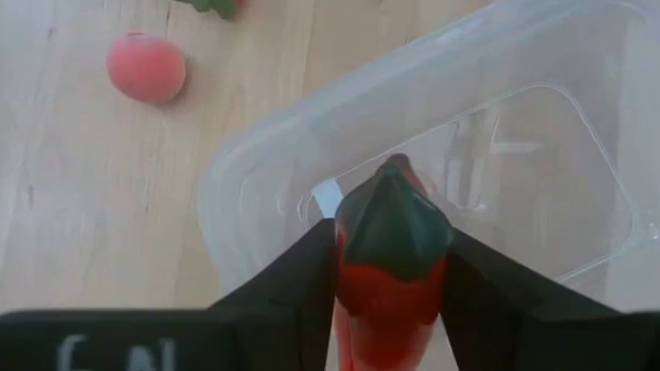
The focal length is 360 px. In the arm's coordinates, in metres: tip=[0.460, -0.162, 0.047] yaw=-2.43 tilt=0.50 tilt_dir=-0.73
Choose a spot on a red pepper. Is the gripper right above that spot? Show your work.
Red pepper: at (391, 257)
Going straight down, the gripper lands at: (373, 240)
Offset right in the image: about 0.003 m
Offset up in the image: about -0.003 m
Image right, in the arm's axes = (cos(yaw), sin(yaw)) = (cos(-2.43), sin(-2.43)) = (-0.757, -0.653)
Image up, in the arm's axes = (-sin(yaw), cos(yaw)) = (0.653, -0.757)
Move = offset right * image right + offset up * image up = 0.003 * (-0.757, -0.653) + (-0.003) * (0.653, -0.757) = (-0.004, 0.000) m
Goal = tip + move = (0.460, -0.162) + (-0.004, 0.000) = (0.456, -0.162) m
Distance to move = sqrt((-0.004)^2 + 0.000^2) = 0.004 m
Lined up (within 0.02 m)? 0.004 < 0.02, so yes
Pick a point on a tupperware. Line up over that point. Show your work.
Tupperware: at (517, 146)
Going straight down, the gripper lands at: (373, 240)
Offset right in the image: about 0.065 m
Offset up in the image: about 0.040 m
Image right, in the arm's axes = (cos(yaw), sin(yaw)) = (cos(-2.43), sin(-2.43)) = (-0.757, -0.653)
Image up, in the arm's axes = (-sin(yaw), cos(yaw)) = (0.653, -0.757)
Move = offset right * image right + offset up * image up = 0.065 * (-0.757, -0.653) + 0.040 * (0.653, -0.757) = (-0.023, -0.073) m
Goal = tip + move = (0.460, -0.162) + (-0.023, -0.073) = (0.437, -0.235) m
Distance to move = sqrt((-0.023)^2 + (-0.073)^2) = 0.077 m
Already lined up (within 0.02 m)? 0.077 >= 0.02, so no
